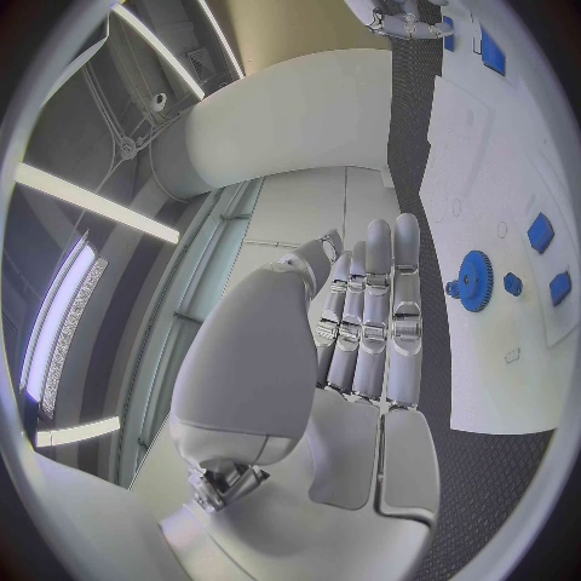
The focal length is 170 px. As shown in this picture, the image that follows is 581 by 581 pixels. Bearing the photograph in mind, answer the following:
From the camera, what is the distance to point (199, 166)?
1.284 m

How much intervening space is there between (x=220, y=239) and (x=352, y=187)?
1489 millimetres

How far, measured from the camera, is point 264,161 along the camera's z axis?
121.9cm

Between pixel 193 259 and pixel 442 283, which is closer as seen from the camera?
pixel 442 283

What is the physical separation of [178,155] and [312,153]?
1302 millimetres

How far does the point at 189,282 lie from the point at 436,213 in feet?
6.736

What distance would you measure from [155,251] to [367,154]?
2238 millimetres

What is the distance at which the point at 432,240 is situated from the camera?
10.15 inches

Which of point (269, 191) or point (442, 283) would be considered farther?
point (269, 191)

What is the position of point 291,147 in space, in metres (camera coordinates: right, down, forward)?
(-0.020, -0.895, 1.088)

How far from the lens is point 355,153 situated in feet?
3.373

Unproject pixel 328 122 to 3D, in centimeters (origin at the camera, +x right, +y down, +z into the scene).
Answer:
(23.9, -92.8, 89.1)

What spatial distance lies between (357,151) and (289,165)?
55.2cm

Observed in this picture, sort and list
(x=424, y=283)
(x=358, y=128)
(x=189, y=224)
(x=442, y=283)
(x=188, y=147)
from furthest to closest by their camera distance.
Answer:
(x=189, y=224), (x=188, y=147), (x=358, y=128), (x=424, y=283), (x=442, y=283)

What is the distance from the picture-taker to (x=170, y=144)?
108.1 centimetres

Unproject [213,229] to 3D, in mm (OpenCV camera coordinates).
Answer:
(-1005, -629, 1870)

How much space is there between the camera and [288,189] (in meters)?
1.391

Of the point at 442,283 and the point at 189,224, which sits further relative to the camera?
the point at 189,224

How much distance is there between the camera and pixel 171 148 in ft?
3.642

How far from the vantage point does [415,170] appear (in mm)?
306

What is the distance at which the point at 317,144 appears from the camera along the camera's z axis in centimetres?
103.7

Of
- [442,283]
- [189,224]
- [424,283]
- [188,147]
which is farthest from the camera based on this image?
[189,224]

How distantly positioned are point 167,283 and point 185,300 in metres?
0.250
